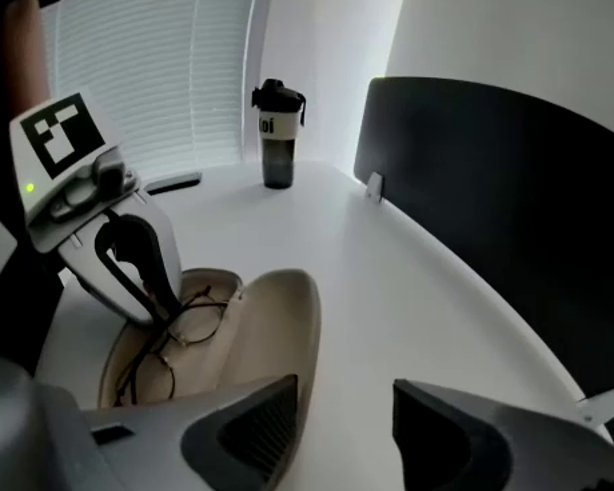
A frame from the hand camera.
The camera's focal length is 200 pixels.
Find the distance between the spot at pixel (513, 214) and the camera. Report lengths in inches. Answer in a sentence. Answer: Along the camera's viewing axis, the spot at pixel (513, 214) is 6.7in out.
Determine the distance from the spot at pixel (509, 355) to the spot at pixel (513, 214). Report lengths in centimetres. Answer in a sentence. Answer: The 3D distance between the spot at pixel (509, 355) and the spot at pixel (513, 214) comes to 17.9cm.
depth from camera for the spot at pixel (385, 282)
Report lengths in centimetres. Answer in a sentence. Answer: The spot at pixel (385, 282) lies at roughly 24.6cm from the camera.
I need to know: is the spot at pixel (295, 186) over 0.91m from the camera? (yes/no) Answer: no
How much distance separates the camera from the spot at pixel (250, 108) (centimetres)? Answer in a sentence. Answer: From the viewpoint of this photo, the spot at pixel (250, 108) is 58.2cm away.
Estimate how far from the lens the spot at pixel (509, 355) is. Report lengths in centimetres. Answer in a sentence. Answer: Measured from the camera, the spot at pixel (509, 355) is 14.5cm away.
